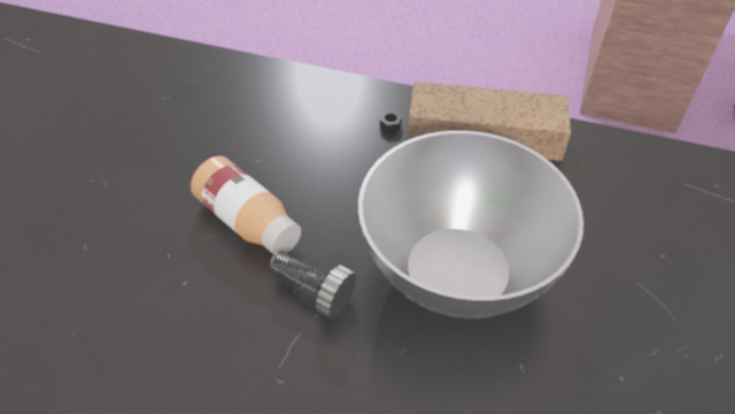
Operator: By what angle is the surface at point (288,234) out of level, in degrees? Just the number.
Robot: 89
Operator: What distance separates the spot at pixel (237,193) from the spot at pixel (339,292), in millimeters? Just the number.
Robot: 121
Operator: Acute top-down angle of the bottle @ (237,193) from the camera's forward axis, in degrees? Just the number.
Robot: 46
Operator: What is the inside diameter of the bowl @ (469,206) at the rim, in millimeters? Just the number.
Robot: 156
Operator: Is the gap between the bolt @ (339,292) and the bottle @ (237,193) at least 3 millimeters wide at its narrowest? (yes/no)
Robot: yes
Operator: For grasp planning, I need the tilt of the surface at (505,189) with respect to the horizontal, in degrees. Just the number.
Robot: 62
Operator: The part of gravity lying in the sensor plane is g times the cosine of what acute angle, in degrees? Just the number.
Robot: 49
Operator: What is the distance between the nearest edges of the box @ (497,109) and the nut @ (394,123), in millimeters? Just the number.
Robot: 8
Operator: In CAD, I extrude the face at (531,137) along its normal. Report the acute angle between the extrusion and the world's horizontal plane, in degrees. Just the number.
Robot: 0
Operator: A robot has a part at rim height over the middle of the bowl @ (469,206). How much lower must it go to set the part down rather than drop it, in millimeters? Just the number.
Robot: 74
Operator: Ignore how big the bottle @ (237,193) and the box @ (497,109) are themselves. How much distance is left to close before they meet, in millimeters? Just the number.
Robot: 145
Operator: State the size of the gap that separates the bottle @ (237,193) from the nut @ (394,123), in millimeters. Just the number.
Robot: 144
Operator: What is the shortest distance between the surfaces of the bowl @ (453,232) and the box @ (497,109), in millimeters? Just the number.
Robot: 63
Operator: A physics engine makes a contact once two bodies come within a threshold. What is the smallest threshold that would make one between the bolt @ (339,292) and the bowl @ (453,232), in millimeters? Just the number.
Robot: 20
